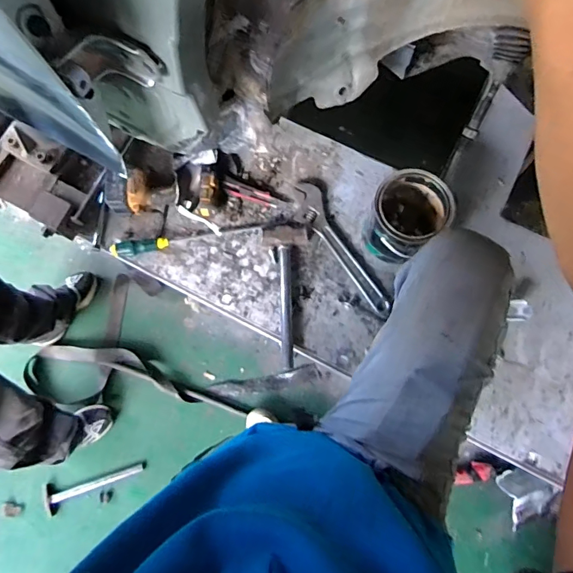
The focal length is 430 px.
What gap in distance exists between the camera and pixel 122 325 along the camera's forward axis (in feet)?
4.91

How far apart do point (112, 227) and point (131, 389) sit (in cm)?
66.3

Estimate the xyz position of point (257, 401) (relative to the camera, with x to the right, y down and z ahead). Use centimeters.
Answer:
(-9.7, 38.2, 143.1)

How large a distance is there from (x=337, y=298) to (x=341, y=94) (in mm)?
438

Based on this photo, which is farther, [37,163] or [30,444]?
[30,444]

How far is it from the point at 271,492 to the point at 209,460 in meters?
0.08

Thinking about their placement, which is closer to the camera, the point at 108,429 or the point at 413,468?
the point at 413,468

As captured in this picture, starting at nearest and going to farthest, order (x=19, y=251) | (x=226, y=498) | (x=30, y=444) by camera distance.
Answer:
(x=226, y=498)
(x=30, y=444)
(x=19, y=251)

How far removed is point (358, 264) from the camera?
0.97 meters

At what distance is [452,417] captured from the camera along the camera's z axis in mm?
520

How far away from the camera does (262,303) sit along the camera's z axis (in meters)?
0.97

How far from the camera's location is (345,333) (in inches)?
37.63

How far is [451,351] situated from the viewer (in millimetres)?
513

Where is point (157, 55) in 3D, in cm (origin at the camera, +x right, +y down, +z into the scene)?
(-12.0, -21.5, 40.1)

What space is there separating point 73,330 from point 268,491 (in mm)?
1309

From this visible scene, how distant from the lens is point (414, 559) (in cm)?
25.4

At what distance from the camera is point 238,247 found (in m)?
1.00

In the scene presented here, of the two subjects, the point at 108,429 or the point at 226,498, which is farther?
the point at 108,429

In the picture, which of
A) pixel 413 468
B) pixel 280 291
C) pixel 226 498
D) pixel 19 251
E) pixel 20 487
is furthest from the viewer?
pixel 19 251

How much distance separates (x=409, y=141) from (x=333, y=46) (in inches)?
43.45

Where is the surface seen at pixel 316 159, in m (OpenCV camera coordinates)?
(0.074, -0.309, 1.046)

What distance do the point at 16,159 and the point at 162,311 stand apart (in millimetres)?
645

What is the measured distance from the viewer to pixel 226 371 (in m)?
1.47
